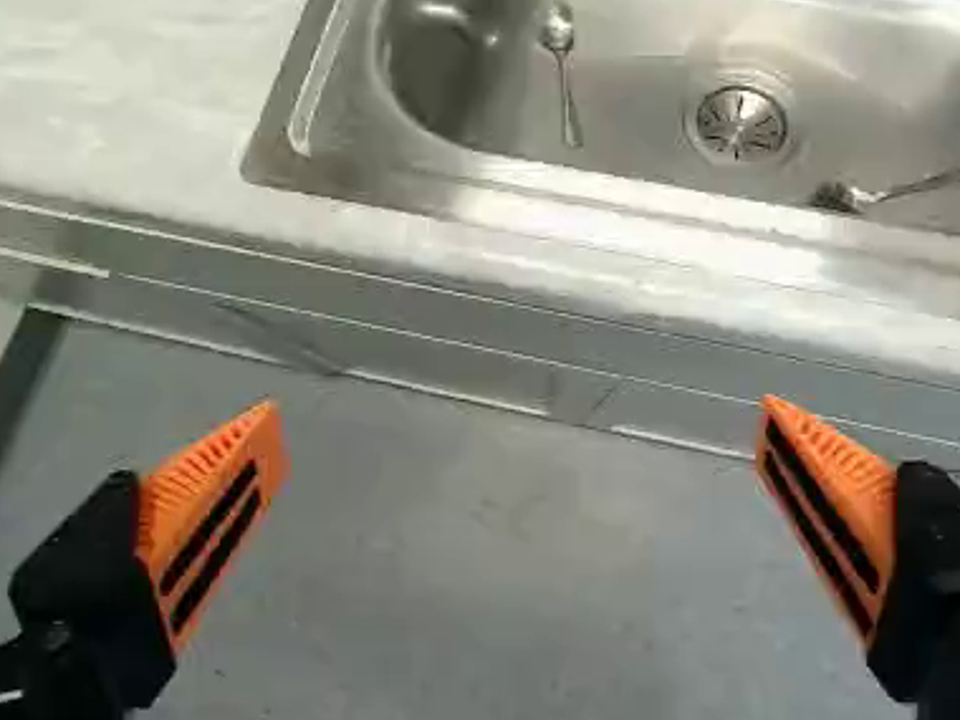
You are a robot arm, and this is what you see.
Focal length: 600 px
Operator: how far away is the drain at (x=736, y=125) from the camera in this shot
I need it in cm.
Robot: 58.2 centimetres.
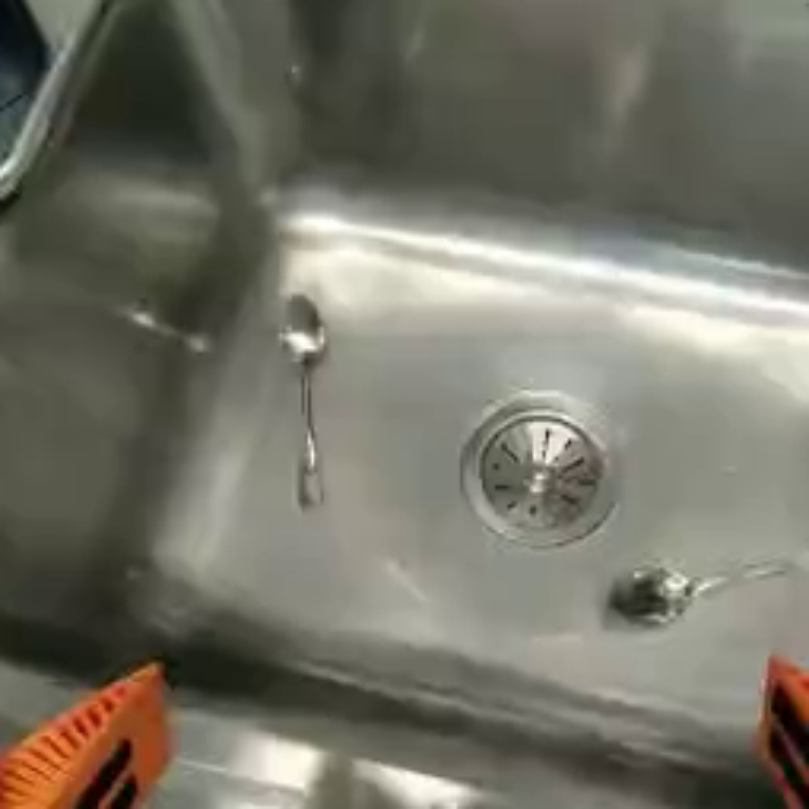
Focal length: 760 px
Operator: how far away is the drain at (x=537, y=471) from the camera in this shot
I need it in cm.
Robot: 55.2 centimetres.
